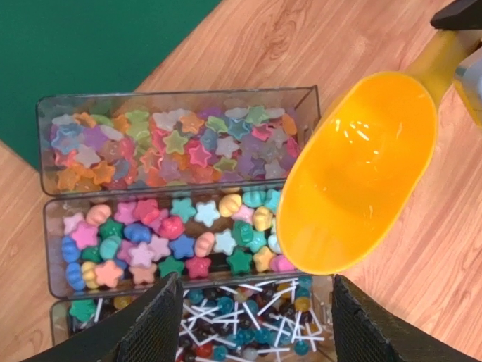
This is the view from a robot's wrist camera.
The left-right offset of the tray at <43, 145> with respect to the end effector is 0.181m left.
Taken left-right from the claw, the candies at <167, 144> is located 0.083m left.
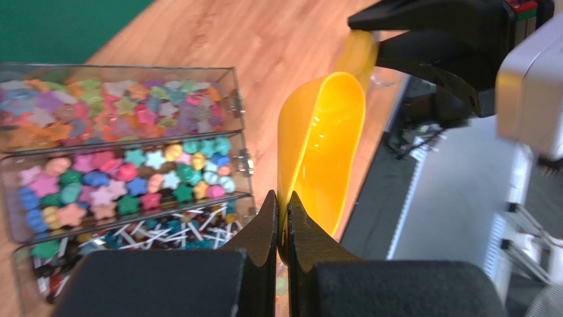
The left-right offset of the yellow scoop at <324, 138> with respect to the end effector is 0.027m right.
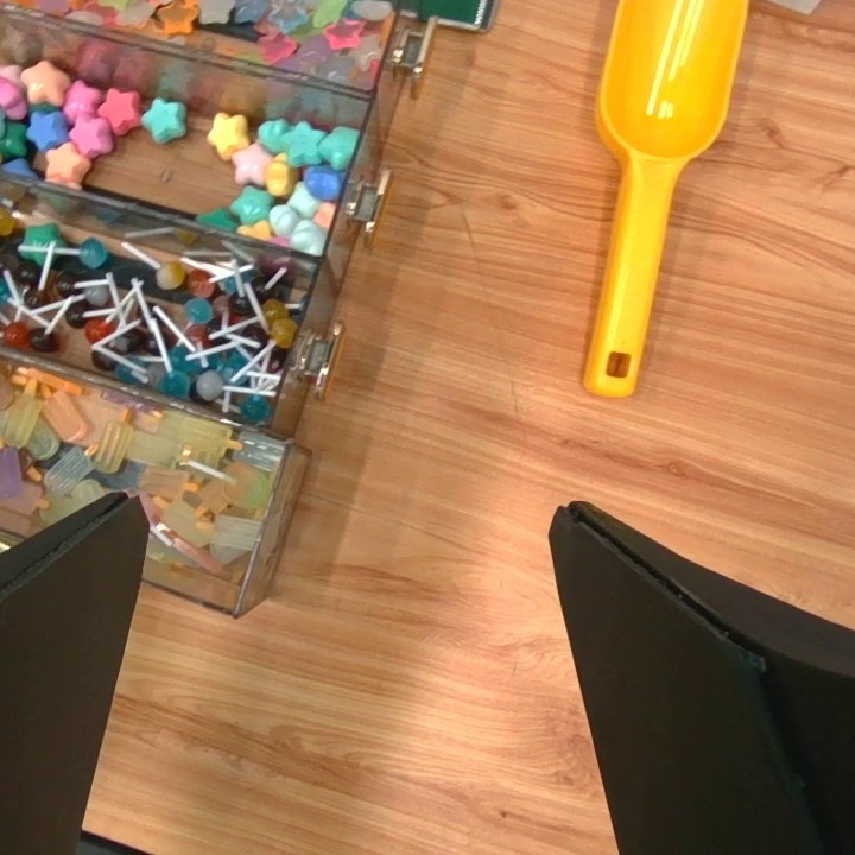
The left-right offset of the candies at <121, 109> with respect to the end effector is 0.121m left.
